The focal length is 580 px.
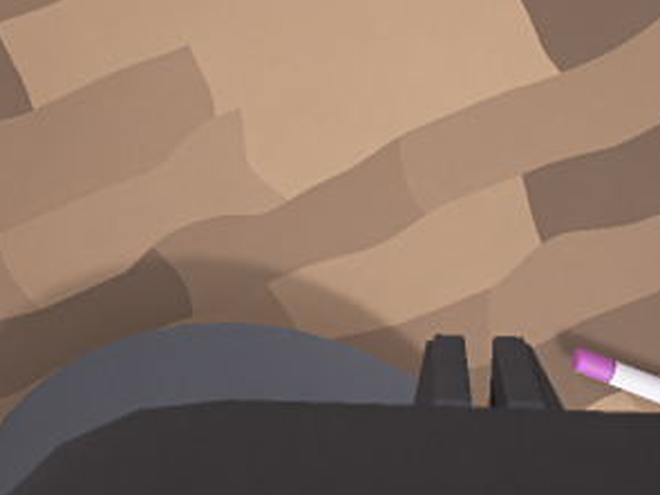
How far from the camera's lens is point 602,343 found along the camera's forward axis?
205 mm

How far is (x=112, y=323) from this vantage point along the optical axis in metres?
0.243

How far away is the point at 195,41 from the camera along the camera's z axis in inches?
8.08

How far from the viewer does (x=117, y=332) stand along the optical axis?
24.4 cm

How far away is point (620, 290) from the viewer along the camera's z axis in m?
0.199

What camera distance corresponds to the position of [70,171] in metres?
0.228

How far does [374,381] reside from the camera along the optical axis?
211 mm

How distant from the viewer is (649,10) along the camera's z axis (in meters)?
0.171
